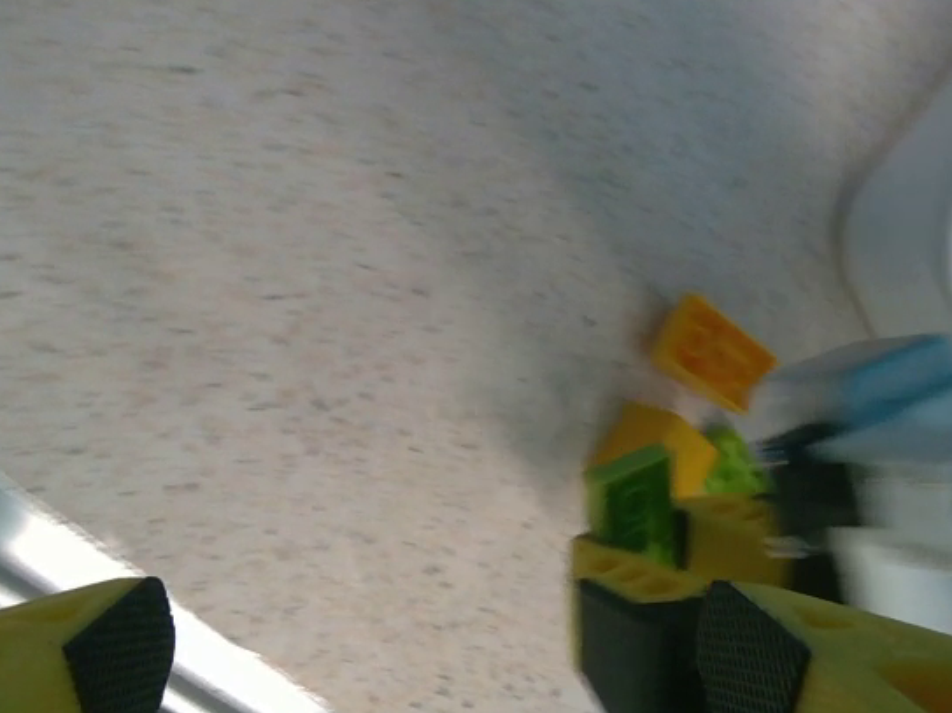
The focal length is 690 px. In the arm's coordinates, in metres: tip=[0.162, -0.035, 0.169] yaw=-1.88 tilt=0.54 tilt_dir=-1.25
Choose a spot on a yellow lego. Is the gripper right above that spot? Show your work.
Yellow lego: at (700, 349)
Going straight down, the gripper lands at: (233, 394)
Gap right in the picture ≈ 0.194 m
Gap up in the picture ≈ 0.007 m
Picture right, in the arm's axes = (cos(yaw), sin(yaw)) = (cos(-1.88), sin(-1.88)) = (-0.304, -0.953)
Picture up, in the arm's axes = (-sin(yaw), cos(yaw)) = (0.953, -0.304)
Move = gap right * picture right + gap up * picture up = 0.194 * (-0.304, -0.953) + 0.007 * (0.953, -0.304) = (-0.052, -0.187) m
Target = tip + move = (0.162, -0.035) + (-0.052, -0.187) = (0.110, -0.222) m
Distance to move = sqrt((-0.052)^2 + (-0.187)^2) = 0.194 m
Lined up (within 0.02 m)? 0.194 >= 0.02, so no
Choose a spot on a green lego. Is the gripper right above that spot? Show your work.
Green lego: at (630, 510)
Going straight down, the gripper lands at: (233, 394)
Gap right in the picture ≈ 0.118 m
Gap up in the picture ≈ -0.038 m
Picture right, in the arm's axes = (cos(yaw), sin(yaw)) = (cos(-1.88), sin(-1.88)) = (-0.304, -0.953)
Picture up, in the arm's axes = (-sin(yaw), cos(yaw)) = (0.953, -0.304)
Move = gap right * picture right + gap up * picture up = 0.118 * (-0.304, -0.953) + (-0.038) * (0.953, -0.304) = (-0.072, -0.101) m
Target = tip + move = (0.162, -0.035) + (-0.072, -0.101) = (0.090, -0.136) m
Distance to move = sqrt((-0.072)^2 + (-0.101)^2) = 0.124 m
Lined up (within 0.02 m)? 0.124 >= 0.02, so no
